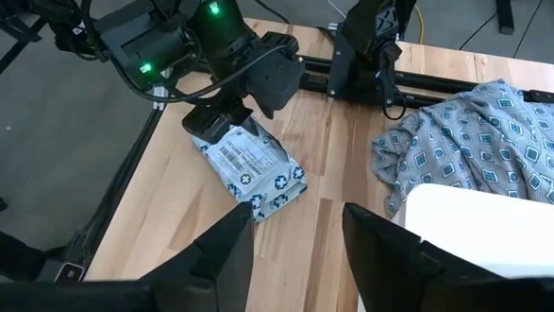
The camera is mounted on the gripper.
What's the depth to the spot at pixel (x=200, y=269)?
[A] 0.9 cm
[B] 3.3 cm
[C] 1.7 cm
[D] 6.1 cm
=> D
Does the camera see the spot at pixel (x=285, y=147) at a greater distance than the spot at pixel (x=159, y=26)?
[A] No
[B] Yes
=> B
Let me know the depth of the spot at pixel (x=400, y=156).
[A] 231.5 cm
[B] 107.5 cm
[C] 498.6 cm
[D] 49.9 cm
=> D
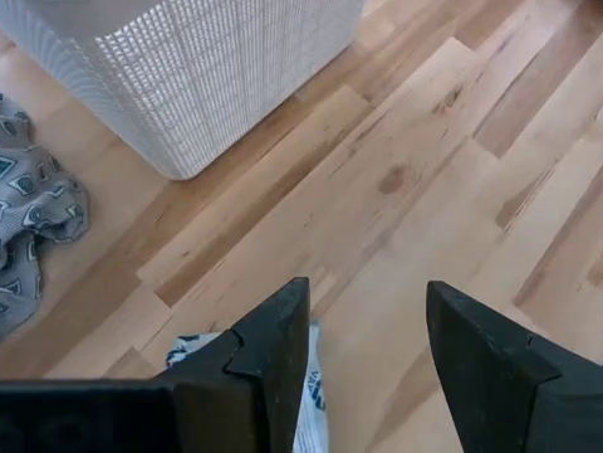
What's the depth to the spot at pixel (x=194, y=254)?
[A] 336.4 cm
[B] 160.3 cm
[C] 76.4 cm
[D] 36.4 cm
=> D
Does the camera see the spot at pixel (x=425, y=110) at a greater distance than the spot at pixel (x=504, y=287)?
[A] Yes
[B] No
=> A
Let me know the depth of the spot at pixel (x=132, y=63).
[A] 14.7 cm
[B] 22.6 cm
[C] 9.6 cm
[D] 34.6 cm
=> B
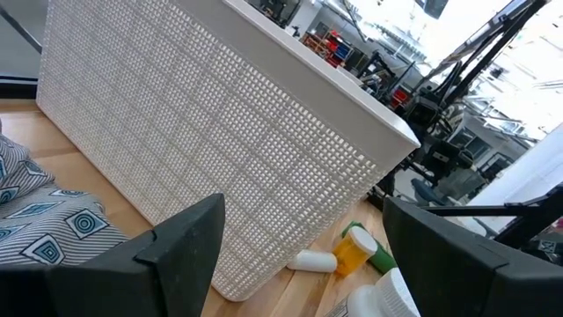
What's the depth to the spot at pixel (x=290, y=214)?
[A] 21.8 cm
[B] 10.5 cm
[C] 31.4 cm
[D] 15.1 cm
=> A
Does the camera see the spot at pixel (x=509, y=58) at a greater distance than the spot at pixel (x=331, y=294)?
[A] No
[B] Yes
=> B
Let me know the depth of the spot at pixel (x=420, y=140).
[A] 26.0 cm
[B] 56.6 cm
[C] 123.4 cm
[D] 11.9 cm
=> B
